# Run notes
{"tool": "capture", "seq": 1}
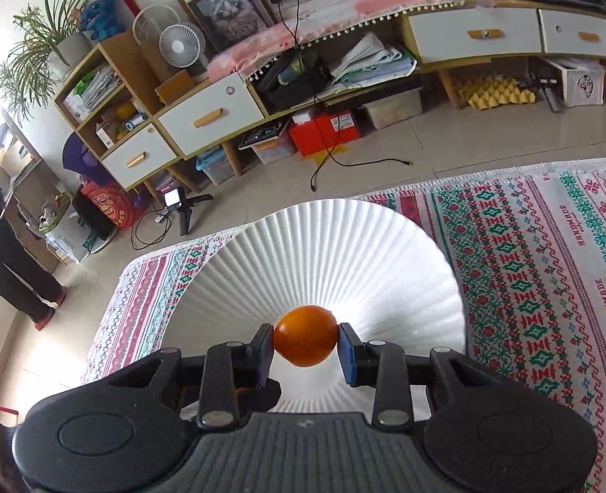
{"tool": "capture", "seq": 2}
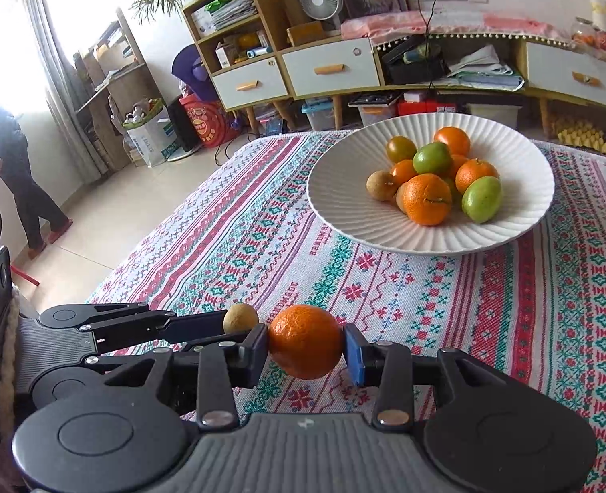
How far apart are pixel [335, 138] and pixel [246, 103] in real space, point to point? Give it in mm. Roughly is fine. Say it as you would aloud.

One thousand forty-one millimetres

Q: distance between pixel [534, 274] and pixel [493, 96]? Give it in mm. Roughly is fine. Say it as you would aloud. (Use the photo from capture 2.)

Nine hundred eighty-five millimetres

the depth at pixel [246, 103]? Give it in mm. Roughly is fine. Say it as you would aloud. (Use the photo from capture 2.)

One thousand two hundred forty-eight millimetres

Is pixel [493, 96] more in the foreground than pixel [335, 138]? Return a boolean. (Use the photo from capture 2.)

False

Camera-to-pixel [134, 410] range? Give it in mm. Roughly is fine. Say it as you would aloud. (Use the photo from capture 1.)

Fifty-one millimetres

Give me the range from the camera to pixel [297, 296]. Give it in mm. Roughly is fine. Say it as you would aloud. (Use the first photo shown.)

Two hundred eighteen millimetres

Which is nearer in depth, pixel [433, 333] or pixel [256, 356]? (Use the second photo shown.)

Pixel [256, 356]

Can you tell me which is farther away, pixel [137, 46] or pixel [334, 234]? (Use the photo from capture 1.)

Pixel [137, 46]

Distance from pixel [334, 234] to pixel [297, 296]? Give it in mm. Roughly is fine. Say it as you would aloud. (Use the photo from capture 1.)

Fifty-two millimetres

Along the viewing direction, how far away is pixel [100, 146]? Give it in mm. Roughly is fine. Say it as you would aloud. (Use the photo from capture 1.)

One thousand forty-five millimetres

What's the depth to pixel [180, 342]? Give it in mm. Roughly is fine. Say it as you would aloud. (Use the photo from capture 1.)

Two hundred eight millimetres

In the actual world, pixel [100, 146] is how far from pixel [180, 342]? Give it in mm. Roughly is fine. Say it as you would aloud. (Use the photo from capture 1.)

One thousand two hundred seventy millimetres

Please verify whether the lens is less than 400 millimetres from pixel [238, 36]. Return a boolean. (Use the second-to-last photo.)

False

